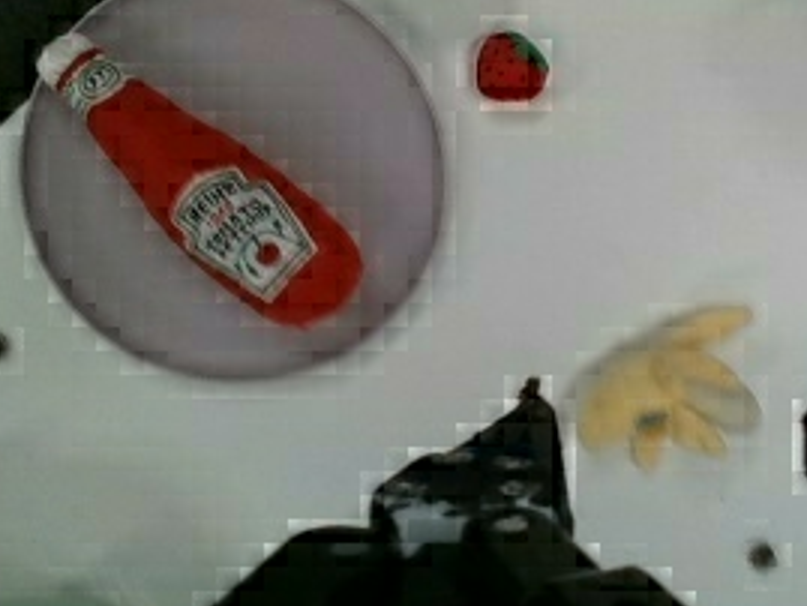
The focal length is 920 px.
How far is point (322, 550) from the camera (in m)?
0.103
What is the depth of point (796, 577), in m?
0.586
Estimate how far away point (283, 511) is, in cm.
58.7
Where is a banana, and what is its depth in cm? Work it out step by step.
Pixel: (667, 385)
Edge pixels: (575, 409), (737, 375)
Apparent size = sqrt((737 - 575)**2 + (409 - 375)**2) = 166 px
Real size ~ 10.5 cm
Depth = focal length * real size / apparent size = 920 * 10.5 / 166 = 58.2 cm
